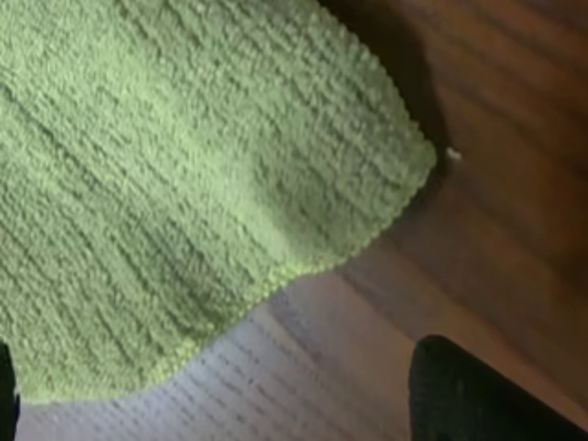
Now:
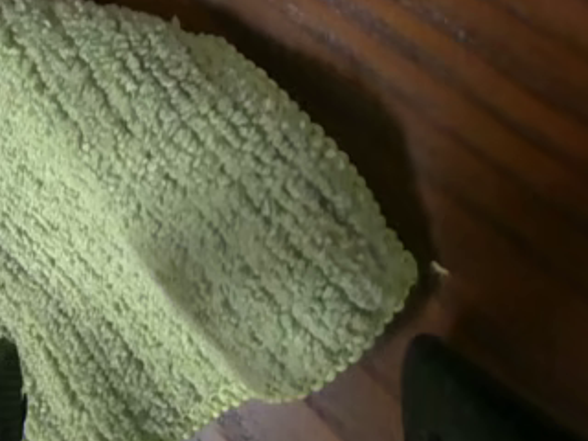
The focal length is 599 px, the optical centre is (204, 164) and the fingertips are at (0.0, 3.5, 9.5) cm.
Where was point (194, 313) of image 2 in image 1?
[252, 197]
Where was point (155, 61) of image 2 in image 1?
out of view
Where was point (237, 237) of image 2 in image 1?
[290, 126]
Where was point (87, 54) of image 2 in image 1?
out of view
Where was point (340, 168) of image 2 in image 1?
[373, 68]
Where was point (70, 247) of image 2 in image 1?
[141, 157]
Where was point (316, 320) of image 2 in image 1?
[356, 192]
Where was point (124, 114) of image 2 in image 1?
[195, 30]
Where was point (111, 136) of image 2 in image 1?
[185, 49]
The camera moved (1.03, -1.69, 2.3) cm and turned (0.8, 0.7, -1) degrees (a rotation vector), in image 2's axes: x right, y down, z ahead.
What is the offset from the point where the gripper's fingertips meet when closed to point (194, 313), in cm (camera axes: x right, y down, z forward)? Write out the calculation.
In image 1: (252, 197)
Lens distortion: small
Without the rotation = (252, 197) rotated by (-0.8, -0.7, 1) degrees = (244, 206)
Disparity in y = 206 - 313 = -107 px
Pixels from centre = 206 - 164 = 42 px
Depth = (focal length * move down - pixels from centre * move ahead) / disparity = (599 * (-1.69) - 42 * 2.3) / (-107) = (-1012.31 - 96.6) / (-107) = -1108.91 / (-107) = 10.4 cm
Right of the camera = (x - centre x) * depth / focal length = (194 - 204) * 10.4 / 599 = -0.2 cm
Down from the camera = (y - centre y) * depth / focal length = (313 - 164) * 10.4 / 599 = 2.6 cm
Offset = (right, down, depth) - fingertips = (-0.2, 2.6, 10.4) - (0.0, 3.5, 9.5) = (-0.2, -0.9, 0.9) cm
Between the fingers? maybe
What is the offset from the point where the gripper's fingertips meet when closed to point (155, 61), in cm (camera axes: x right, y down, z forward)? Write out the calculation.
In image 1: out of view, so can't triangulate
Estimated depth ~ 10.0 cm
Right of the camera = (x - centre x) * depth / focal length = (155 - 204) * 10.0 / 599 = -0.8 cm
Down from the camera = (y - centre y) * depth / focal length = (61 - 164) * 10.0 / 599 = -1.7 cm
Offset = (right, down, depth) - fingertips = (-0.8, -1.7, 10.0) - (0.0, 3.5, 9.5) = (-0.8, -5.2, 0.5) cm
Between the fingers? no
